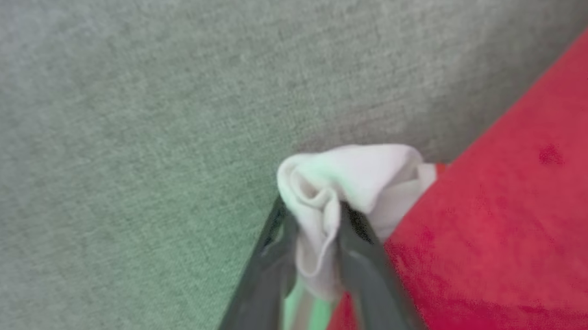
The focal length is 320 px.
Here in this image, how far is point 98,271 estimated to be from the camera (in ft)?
0.40

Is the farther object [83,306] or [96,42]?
[83,306]

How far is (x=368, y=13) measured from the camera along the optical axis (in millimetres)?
85

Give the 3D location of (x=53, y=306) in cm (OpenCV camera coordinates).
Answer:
(-9.4, 5.5, 13.0)

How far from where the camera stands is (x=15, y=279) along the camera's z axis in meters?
0.13

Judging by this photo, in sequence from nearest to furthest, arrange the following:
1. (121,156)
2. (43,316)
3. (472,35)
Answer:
(472,35) → (121,156) → (43,316)

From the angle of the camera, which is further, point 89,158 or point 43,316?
point 43,316

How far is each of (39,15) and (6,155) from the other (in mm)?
50

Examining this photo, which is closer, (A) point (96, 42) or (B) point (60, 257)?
(A) point (96, 42)

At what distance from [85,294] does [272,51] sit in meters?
0.11

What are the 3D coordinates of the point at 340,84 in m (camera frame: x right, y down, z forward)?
(0.014, -0.024, 0.091)

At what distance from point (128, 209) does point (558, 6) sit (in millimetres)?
146

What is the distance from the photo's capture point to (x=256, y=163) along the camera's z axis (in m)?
0.10

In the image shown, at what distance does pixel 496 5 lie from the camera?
8.0 cm

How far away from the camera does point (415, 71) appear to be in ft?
0.29

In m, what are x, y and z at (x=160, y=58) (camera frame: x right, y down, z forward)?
(-0.040, -0.032, 0.096)

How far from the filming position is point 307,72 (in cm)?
9.2

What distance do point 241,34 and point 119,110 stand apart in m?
0.05

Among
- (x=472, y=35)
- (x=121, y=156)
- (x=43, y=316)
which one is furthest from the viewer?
(x=43, y=316)

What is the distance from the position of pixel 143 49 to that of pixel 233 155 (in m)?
0.04

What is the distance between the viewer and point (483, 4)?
0.08m

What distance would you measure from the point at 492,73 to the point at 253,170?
0.08 meters

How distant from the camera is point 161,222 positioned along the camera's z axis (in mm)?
112
